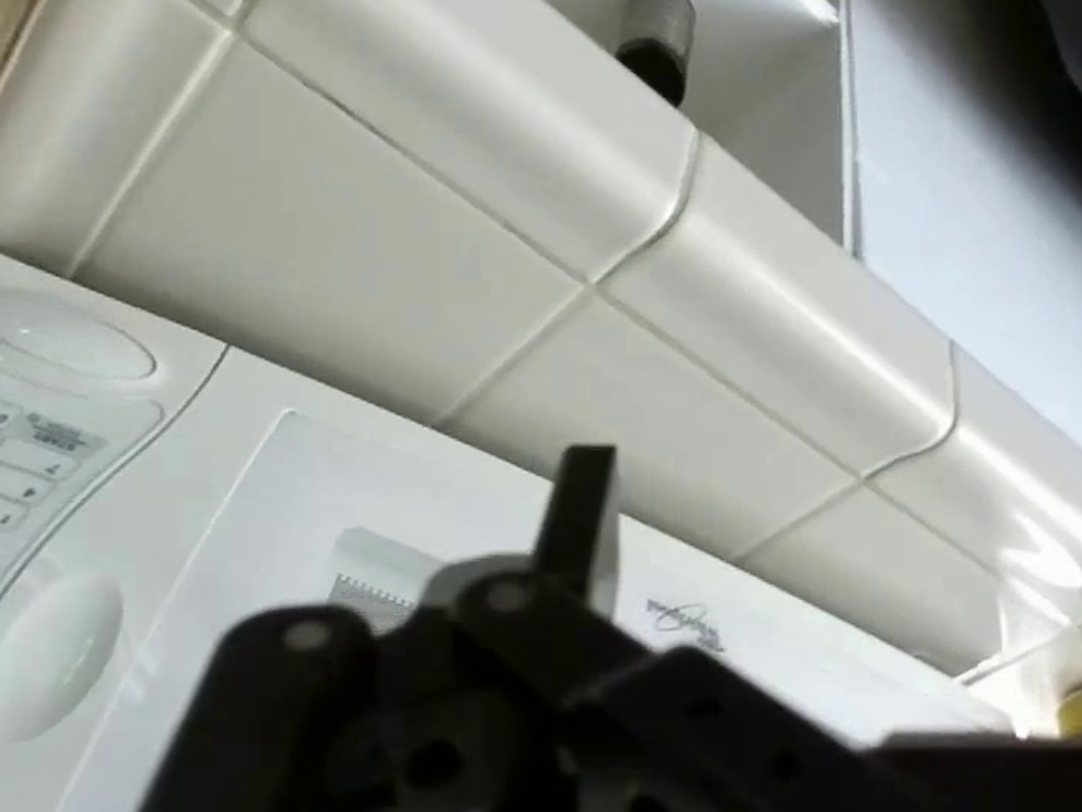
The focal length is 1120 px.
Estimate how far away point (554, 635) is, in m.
0.109
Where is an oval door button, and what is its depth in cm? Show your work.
Position in the image: (51, 658)
Edges: (12, 626), (89, 689)
Span in pixels = √((89 - 12)² + (689 - 626)²) = 99 px
Physical span ≈ 3.0 cm
Distance from the camera = focal length · physical span / span in pixels = 1120 · 3.0 / 99 = 33.9 cm
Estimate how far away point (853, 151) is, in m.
0.591
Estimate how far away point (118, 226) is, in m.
0.437
